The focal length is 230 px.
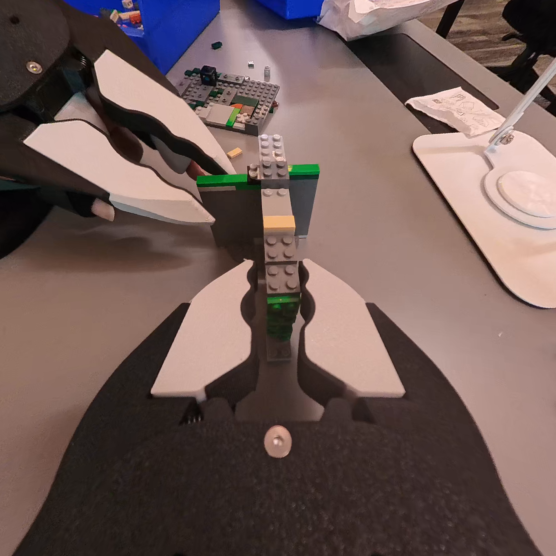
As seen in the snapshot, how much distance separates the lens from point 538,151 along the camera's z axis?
0.28m

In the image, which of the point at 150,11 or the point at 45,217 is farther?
the point at 150,11

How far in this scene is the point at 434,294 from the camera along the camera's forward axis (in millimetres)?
194

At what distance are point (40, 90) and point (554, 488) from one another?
35.8 cm

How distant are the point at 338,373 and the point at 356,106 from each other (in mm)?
373

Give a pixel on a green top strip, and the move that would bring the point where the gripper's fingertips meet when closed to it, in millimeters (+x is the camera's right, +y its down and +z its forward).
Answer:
[222,179], offset (-35, -53, 3)

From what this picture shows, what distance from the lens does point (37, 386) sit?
0.493ft

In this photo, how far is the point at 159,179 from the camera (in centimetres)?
13.3

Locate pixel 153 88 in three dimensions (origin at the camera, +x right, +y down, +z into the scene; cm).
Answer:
(-7.2, -11.0, 13.5)

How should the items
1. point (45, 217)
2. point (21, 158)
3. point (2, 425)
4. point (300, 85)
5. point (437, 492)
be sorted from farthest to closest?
point (300, 85), point (45, 217), point (2, 425), point (21, 158), point (437, 492)

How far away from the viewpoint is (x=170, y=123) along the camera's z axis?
0.14m

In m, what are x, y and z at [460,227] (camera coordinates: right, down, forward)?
(0.178, -0.050, 0.228)

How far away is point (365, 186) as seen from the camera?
0.815 ft

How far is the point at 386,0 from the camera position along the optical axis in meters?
0.36

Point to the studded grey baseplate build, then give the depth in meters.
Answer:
(234, 99), 0.294 meters

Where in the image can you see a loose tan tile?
(234, 153)

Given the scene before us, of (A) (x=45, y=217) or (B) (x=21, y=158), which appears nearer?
(B) (x=21, y=158)

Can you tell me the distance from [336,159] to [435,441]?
27.5 centimetres

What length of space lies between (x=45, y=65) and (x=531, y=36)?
2.36 metres

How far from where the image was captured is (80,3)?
0.38m
